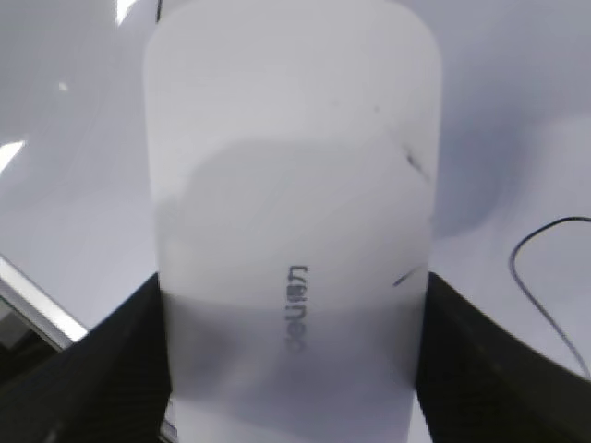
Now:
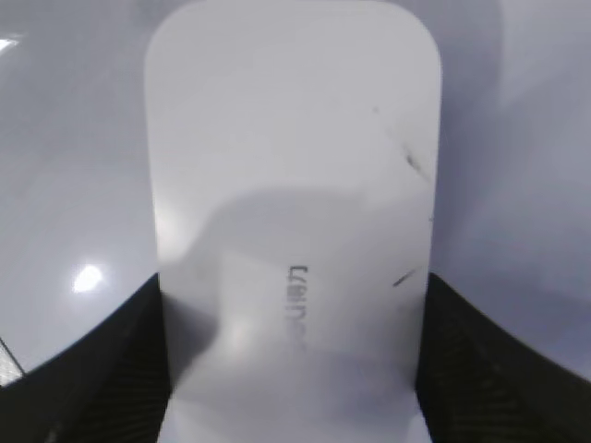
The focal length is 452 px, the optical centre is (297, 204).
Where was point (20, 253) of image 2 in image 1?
[73, 267]
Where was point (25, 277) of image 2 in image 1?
[80, 282]
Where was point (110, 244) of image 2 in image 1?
[126, 244]
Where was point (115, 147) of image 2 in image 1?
[112, 181]
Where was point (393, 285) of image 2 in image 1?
moved
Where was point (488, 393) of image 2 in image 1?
on the gripper
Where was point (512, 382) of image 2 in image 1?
on the gripper
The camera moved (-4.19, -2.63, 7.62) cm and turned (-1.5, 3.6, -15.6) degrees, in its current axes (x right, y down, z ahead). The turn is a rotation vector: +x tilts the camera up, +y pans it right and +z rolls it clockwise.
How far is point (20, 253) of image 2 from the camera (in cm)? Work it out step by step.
In image 1: (73, 267)
Lens distortion: small
Corrected for the turn = (73, 267) rotated by (1.5, -3.6, 15.6) degrees = (30, 189)
Parallax in y = 189 - 253 = -64 px
Pixels from centre = 189 - 204 = -15 px
Depth = (focal length * move down - pixels from centre * move ahead) / parallax = (452 * (-2.63) - (-15) * 7.62) / (-64) = (-1188.76 - (-114.3)) / (-64) = -1074.46 / (-64) = 16.8 cm
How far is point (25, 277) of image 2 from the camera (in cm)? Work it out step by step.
In image 1: (80, 282)
Lens distortion: small
Corrected for the turn = (80, 282) rotated by (1.5, -3.6, 15.6) degrees = (33, 205)
Parallax in y = 205 - 277 = -72 px
Pixels from centre = 205 - 204 = 1 px
Depth = (focal length * move down - pixels from centre * move ahead) / parallax = (452 * (-2.63) - 1 * 7.62) / (-72) = (-1188.76 - 7.62) / (-72) = -1196.38 / (-72) = 16.6 cm
